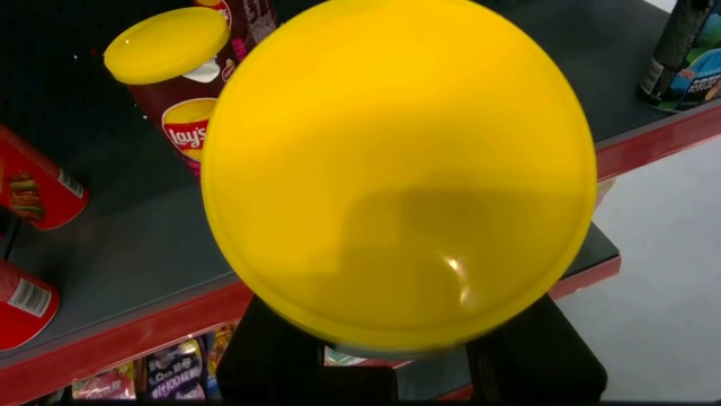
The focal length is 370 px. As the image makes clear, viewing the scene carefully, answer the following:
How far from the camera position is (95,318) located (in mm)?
353

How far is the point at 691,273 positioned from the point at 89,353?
5.324 feet

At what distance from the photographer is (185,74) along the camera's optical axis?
0.197 m

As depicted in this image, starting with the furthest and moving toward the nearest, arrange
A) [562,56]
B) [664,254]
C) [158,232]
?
[664,254] → [562,56] → [158,232]

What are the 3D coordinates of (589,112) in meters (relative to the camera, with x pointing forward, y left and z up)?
(0.415, -0.268, 0.110)

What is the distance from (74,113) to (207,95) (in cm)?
40.9

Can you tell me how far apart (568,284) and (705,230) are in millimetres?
971

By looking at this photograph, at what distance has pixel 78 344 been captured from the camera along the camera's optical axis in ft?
1.134

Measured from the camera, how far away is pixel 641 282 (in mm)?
1218

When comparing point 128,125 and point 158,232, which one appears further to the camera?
point 128,125

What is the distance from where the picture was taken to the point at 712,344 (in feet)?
3.611

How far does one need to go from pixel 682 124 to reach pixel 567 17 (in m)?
0.240

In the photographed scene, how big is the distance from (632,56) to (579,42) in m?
0.067

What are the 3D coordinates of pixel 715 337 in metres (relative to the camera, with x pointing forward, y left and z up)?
(1.108, -1.096, -0.387)

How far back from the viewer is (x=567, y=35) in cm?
50.9

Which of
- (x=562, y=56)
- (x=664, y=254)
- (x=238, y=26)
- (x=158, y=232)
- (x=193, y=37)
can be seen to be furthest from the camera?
(x=664, y=254)

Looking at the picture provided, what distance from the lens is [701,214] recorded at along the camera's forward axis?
1312 millimetres

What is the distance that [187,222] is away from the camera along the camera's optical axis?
0.407 metres

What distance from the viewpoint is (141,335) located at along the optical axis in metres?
0.356

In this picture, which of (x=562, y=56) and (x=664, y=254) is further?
(x=664, y=254)

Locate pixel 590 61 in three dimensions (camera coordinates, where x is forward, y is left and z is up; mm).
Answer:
(469, -304, 190)

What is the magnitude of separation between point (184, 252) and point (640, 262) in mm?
1456

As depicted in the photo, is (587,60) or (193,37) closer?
(193,37)
